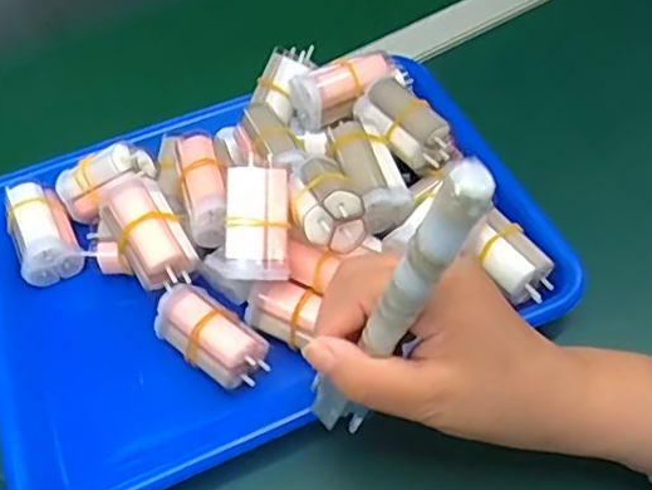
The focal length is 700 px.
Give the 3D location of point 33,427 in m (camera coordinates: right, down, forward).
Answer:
(-0.160, 0.100, 0.388)

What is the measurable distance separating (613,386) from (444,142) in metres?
0.18

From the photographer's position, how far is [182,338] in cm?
40.2

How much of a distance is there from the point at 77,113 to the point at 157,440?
1461 millimetres

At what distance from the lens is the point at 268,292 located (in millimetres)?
407

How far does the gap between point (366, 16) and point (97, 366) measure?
4.163ft

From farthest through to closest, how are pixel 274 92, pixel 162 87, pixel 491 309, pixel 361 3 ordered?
pixel 162 87, pixel 361 3, pixel 274 92, pixel 491 309

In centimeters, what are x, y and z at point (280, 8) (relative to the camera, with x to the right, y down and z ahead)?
(-10.2, -53.9, 162.1)

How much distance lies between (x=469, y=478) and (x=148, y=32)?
5.079ft

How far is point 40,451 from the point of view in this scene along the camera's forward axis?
38.1 cm

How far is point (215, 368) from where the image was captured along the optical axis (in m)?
0.39

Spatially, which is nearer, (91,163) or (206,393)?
(206,393)

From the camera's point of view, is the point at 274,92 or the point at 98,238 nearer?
the point at 98,238

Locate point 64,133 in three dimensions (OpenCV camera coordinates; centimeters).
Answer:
(-63.1, -26.8, 173.2)

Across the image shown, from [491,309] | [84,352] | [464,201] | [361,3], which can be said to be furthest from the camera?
[361,3]

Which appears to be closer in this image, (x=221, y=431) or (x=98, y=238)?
(x=221, y=431)

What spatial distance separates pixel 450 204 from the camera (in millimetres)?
231

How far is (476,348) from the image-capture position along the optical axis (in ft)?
0.95

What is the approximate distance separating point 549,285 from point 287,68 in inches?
8.91

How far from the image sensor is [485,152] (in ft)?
1.56

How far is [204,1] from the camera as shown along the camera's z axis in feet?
5.49

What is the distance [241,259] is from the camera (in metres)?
0.38

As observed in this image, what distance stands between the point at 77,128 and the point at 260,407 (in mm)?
1491
